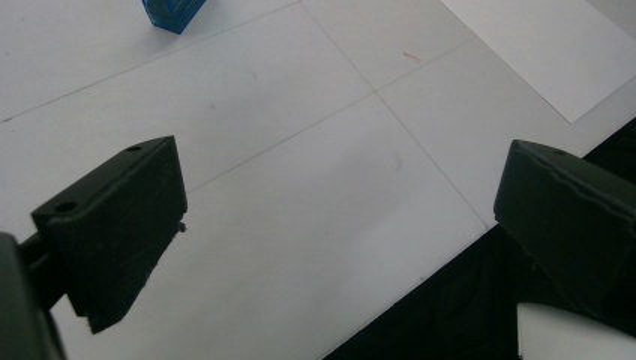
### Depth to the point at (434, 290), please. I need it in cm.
16.9 cm

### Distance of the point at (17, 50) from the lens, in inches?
7.8 in

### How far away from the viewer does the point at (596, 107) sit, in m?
0.221 m

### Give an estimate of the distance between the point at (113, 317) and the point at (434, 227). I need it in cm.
15.5 cm

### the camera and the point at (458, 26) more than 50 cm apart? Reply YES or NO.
NO

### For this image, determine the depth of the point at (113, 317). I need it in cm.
6.6 cm

